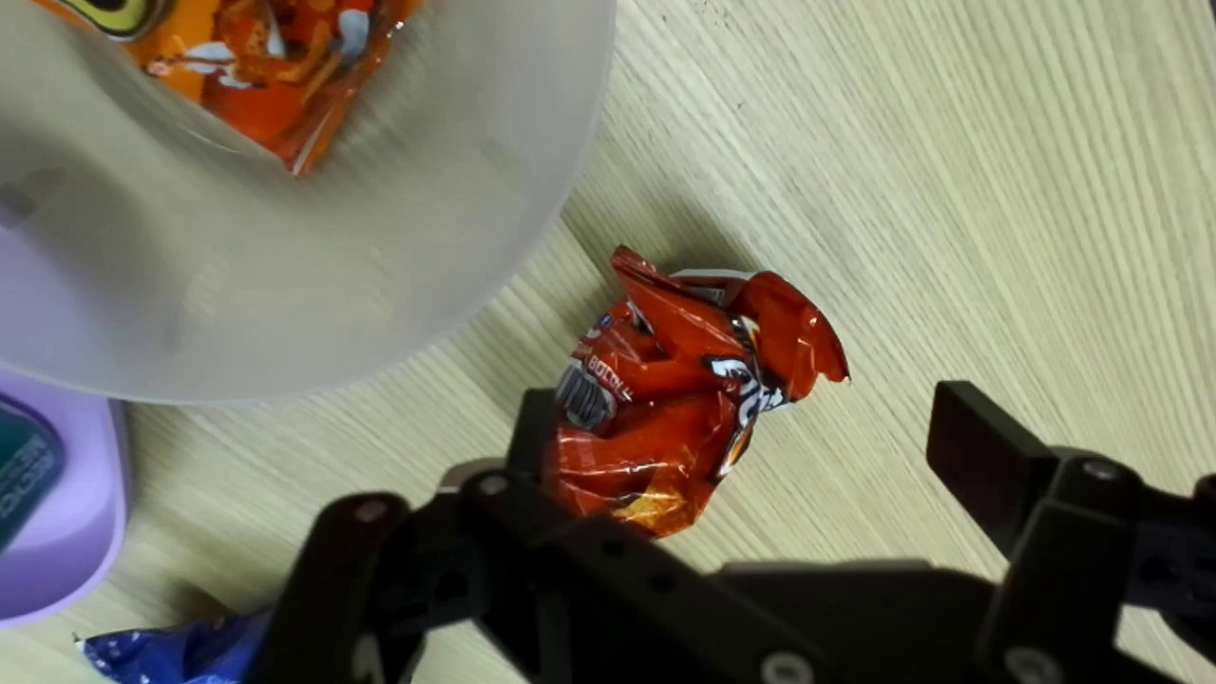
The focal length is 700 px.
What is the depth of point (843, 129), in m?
0.266
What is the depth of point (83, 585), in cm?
27.2
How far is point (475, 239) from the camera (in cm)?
20.2
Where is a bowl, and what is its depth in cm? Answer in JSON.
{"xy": [217, 281], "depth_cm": 20.8}
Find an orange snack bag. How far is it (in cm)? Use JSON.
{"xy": [272, 60], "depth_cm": 19.7}
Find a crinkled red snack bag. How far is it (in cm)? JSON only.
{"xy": [711, 348], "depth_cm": 23.9}
